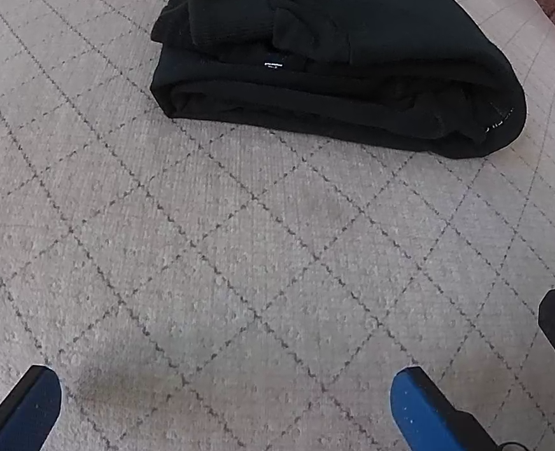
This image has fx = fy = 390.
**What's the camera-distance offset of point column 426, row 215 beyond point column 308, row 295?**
1.4 in

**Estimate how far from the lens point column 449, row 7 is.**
8.0 in

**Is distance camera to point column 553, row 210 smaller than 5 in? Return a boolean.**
false

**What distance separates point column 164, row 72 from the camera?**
6.5 in

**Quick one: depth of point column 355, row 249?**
6.3 in

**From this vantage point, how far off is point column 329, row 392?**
5.0 in

